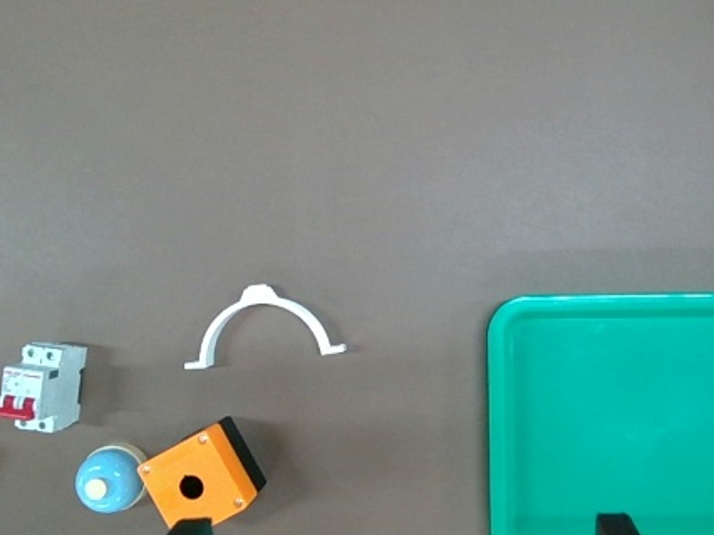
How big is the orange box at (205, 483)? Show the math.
True span ≈ 7.8 cm
Edge pixels: (182, 442), (226, 519)
Apparent span = sqrt((226 - 182)^2 + (519 - 442)^2) = 89 px
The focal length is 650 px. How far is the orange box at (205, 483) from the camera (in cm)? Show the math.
Depth = focal length * true span / apparent span = 650 * 7.8 / 89 = 57.0 cm
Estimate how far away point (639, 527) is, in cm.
61.9
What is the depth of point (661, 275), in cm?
61.0
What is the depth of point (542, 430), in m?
0.62
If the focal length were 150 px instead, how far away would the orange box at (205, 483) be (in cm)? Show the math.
Depth = focal length * true span / apparent span = 150 * 7.8 / 89 = 13.1 cm
